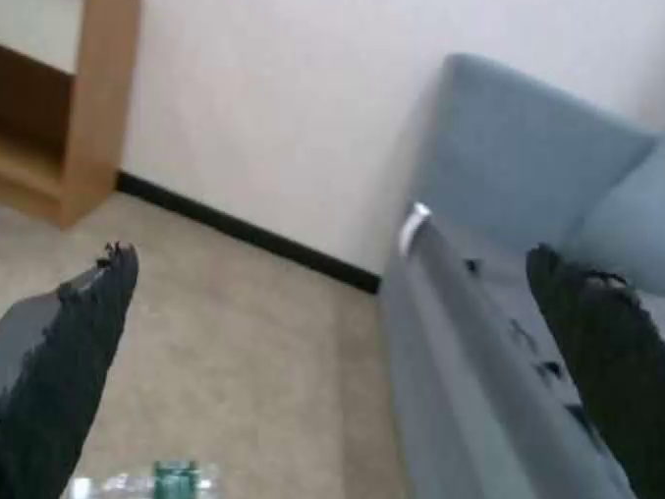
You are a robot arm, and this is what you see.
Prompt: Depth to the bottle at (147,497), please.
Response: 577 millimeters

Prompt: Work out how far the bottle at (147,497) is from point (391,215).
Response: 989 millimeters

Prompt: distance from camera to point (548,268)?
Response: 120 millimeters

Prompt: What depth does the camera see point (252,466) at?
Response: 732 millimeters

Prompt: What distance is point (119,26) from the camera at?
Response: 1139 millimeters

Prompt: What is the depth value of point (333,329)?
Response: 1202 millimeters

Prompt: Is point (52,203) more than 2000 millimeters from where the picture was taken?
Response: nope

Prompt: Does the camera see point (454,141) from a shorter distance than point (391,215)?
Response: yep

